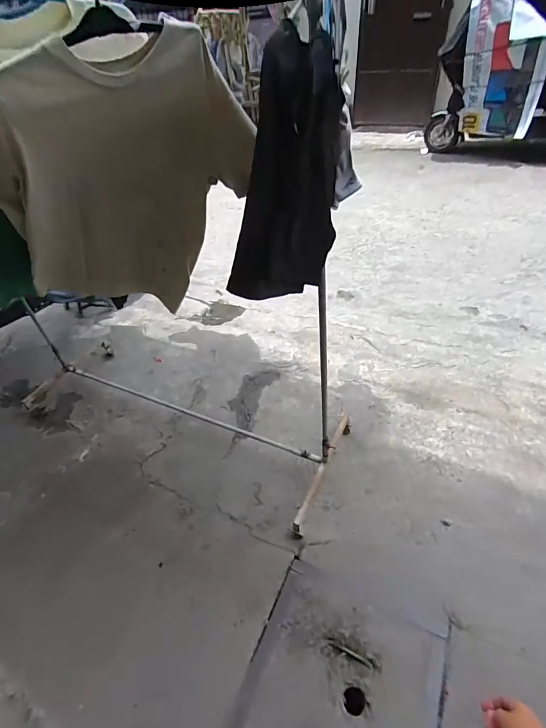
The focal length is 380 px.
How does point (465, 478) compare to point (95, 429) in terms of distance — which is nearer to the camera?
point (465, 478)

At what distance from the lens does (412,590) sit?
1.195m

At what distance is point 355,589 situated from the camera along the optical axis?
1.253 meters

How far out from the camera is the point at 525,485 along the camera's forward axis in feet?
4.613

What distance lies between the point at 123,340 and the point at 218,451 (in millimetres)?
1082

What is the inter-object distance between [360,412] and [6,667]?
1.512 metres

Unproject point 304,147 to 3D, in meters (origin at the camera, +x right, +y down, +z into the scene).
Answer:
(0.051, -0.348, 0.616)

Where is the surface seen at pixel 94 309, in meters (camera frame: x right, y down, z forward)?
(-1.237, -0.378, 2.649)

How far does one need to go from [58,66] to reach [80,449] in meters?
1.599

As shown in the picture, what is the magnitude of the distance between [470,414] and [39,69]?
1806 millimetres

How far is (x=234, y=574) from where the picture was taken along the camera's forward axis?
1.308 metres

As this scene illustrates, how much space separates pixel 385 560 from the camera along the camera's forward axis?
1.309 meters

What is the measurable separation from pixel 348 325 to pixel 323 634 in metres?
1.597

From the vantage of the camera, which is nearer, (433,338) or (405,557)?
(405,557)

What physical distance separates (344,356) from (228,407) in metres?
0.688

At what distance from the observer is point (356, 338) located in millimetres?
2149

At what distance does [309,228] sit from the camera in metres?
0.778

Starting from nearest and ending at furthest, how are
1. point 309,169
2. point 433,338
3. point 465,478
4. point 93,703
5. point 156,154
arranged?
point 309,169 < point 156,154 < point 93,703 < point 465,478 < point 433,338

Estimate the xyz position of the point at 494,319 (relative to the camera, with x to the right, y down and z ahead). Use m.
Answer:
(1.262, -0.253, 2.180)

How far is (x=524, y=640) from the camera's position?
110.9 cm

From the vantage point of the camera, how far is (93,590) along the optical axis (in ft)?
4.294

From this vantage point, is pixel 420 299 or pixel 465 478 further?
pixel 420 299

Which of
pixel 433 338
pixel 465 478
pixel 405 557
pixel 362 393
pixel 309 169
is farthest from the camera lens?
pixel 433 338
